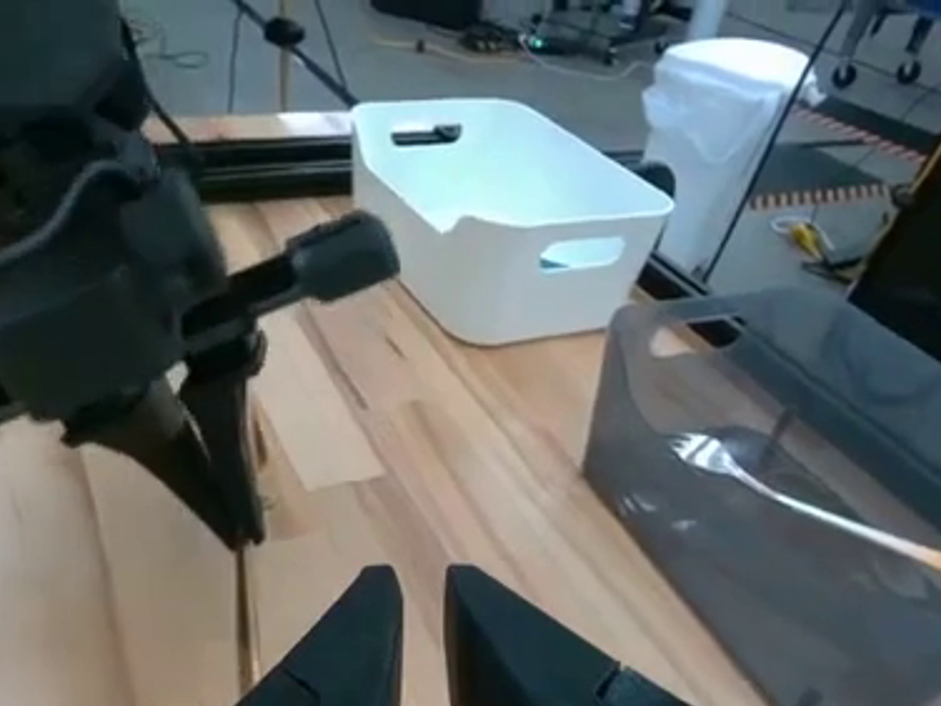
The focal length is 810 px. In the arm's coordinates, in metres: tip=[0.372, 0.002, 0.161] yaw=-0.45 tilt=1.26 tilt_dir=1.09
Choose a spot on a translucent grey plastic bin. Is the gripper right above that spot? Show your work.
Translucent grey plastic bin: at (874, 647)
Where the gripper would land: below the image
Error right in the image ≈ 0.175 m
Error up in the image ≈ 0.098 m
Image right, in the arm's axes = (cos(yaw), sin(yaw)) = (cos(-0.45), sin(-0.45)) = (0.900, -0.435)
Image up, in the arm's axes = (-sin(yaw), cos(yaw)) = (0.435, 0.900)
Move = error right * image right + error up * image up = 0.175 * (0.900, -0.435) + 0.098 * (0.435, 0.900) = (0.200, 0.012) m
Target = tip + move = (0.372, 0.002) + (0.200, 0.012) = (0.572, 0.014) m
Length of the move = sqrt(0.200^2 + 0.012^2) = 0.200 m
Lined up (within 0.02 m)? 0.200 >= 0.02, so no
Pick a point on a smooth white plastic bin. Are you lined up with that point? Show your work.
Smooth white plastic bin: at (564, 239)
Where the gripper would land: below the image
Error right in the image ≈ 0.113 m
Error up in the image ≈ 0.347 m
Image right, in the arm's axes = (cos(yaw), sin(yaw)) = (cos(-0.45), sin(-0.45)) = (0.900, -0.435)
Image up, in the arm's axes = (-sin(yaw), cos(yaw)) = (0.435, 0.900)
Move = error right * image right + error up * image up = 0.113 * (0.900, -0.435) + 0.347 * (0.435, 0.900) = (0.253, 0.263) m
Target = tip + move = (0.372, 0.002) + (0.253, 0.263) = (0.625, 0.265) m
Length of the move = sqrt(0.253^2 + 0.263^2) = 0.365 m
Lined up (within 0.02 m)? 0.365 >= 0.02, so no
